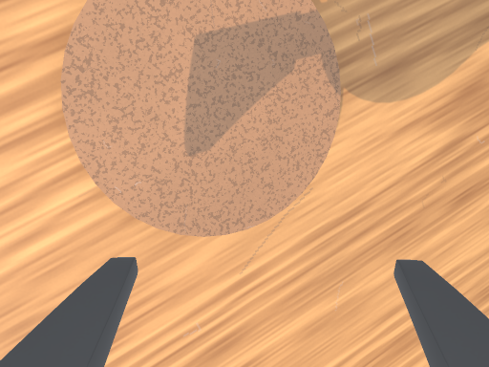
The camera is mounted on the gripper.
Ignoring sideways offset, the point at (367, 299) is ahead of the fingertips along the gripper's pointing direction by 5.5 centimetres.
The lateral shift required before the jaws line up with the coaster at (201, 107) is 2.1 centimetres to the left.
The forward distance from the fingertips along the approach axis to the coaster is 5.0 centimetres.
The in-plane displacement between the gripper axis and the point at (202, 133) amounts to 2.0 centimetres to the left and 1.6 centimetres up.
